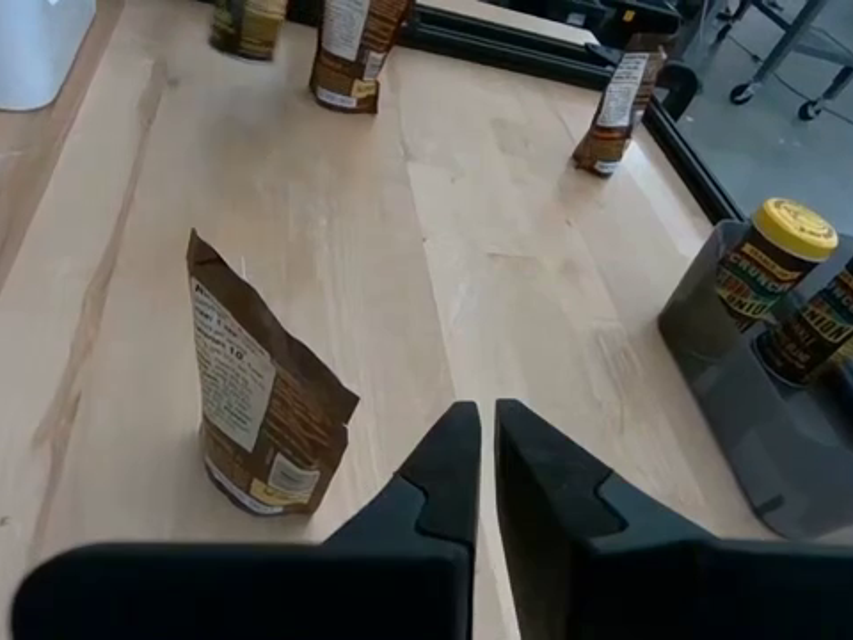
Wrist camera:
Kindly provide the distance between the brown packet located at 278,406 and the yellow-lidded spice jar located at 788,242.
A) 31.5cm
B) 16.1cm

A) 31.5cm

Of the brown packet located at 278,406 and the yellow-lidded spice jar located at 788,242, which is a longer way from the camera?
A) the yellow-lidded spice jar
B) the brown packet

A) the yellow-lidded spice jar

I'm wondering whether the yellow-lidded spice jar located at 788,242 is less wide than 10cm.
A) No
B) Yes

B) Yes

